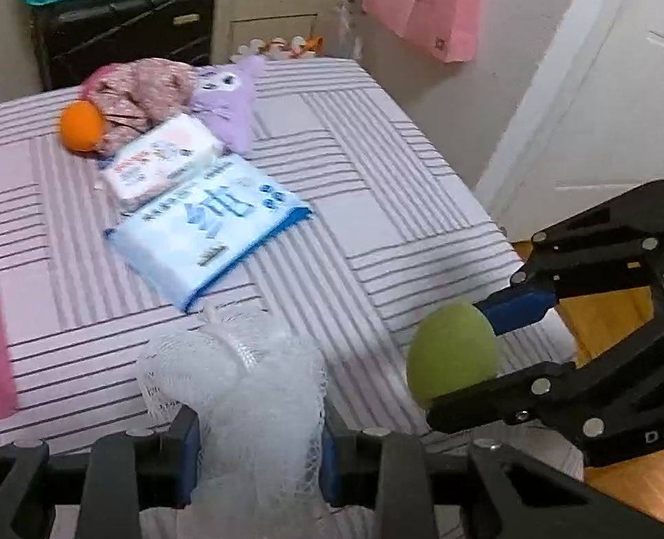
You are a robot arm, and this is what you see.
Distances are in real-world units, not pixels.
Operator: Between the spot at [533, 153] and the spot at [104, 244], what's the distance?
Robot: 1.010m
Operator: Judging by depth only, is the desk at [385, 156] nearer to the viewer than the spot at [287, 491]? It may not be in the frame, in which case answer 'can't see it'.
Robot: no
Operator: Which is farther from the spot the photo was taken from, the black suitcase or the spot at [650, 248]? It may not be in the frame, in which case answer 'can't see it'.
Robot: the black suitcase
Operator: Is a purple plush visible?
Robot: yes
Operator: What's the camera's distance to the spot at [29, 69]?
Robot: 0.966m
